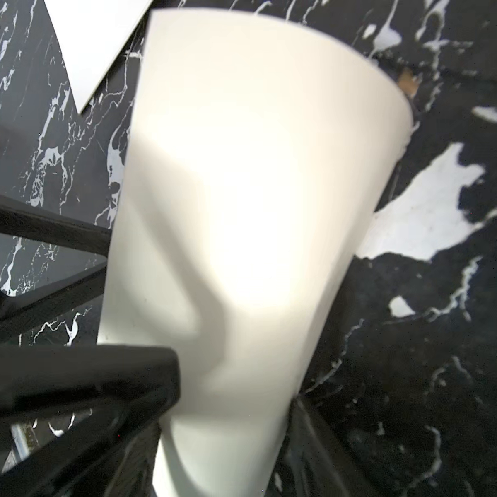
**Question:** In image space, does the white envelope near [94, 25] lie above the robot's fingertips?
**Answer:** yes

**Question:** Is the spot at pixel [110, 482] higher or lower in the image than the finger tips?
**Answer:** lower

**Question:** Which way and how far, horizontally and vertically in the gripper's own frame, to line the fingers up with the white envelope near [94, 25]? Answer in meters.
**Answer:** 0.090 meters left and 0.132 meters up

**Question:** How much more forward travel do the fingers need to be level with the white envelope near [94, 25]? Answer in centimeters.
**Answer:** 16.9 centimeters

